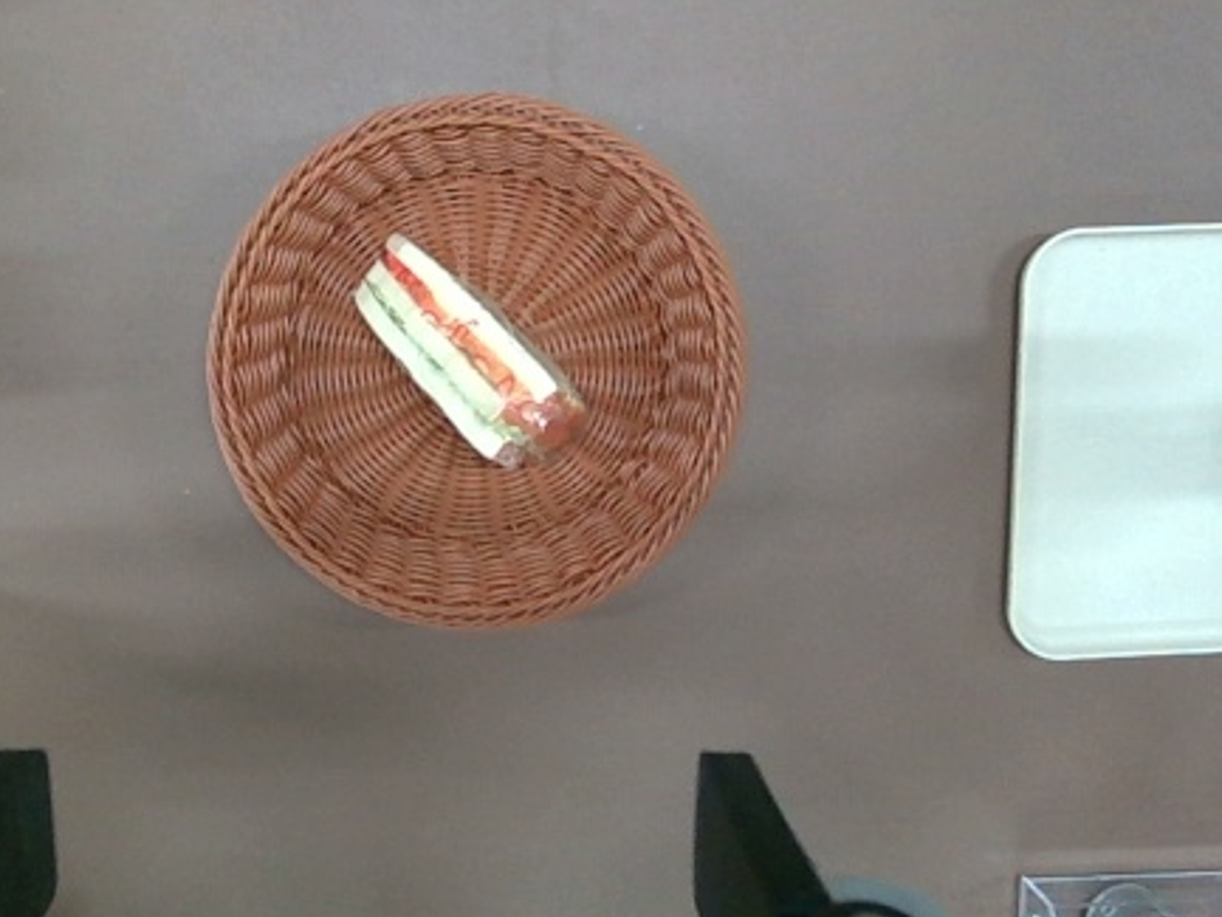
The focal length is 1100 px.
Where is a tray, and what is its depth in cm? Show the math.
Position in the image: (1164, 433)
Edge pixels: (1182, 227), (1182, 653)
Span in the image = 653 - 227 = 426 px
Actual span ~ 25.8 cm
Depth = focal length * actual span / span in the image = 1100 * 25.8 / 426 = 66.6 cm
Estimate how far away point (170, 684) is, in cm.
65.9
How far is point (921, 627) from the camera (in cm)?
66.4
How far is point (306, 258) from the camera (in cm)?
58.9
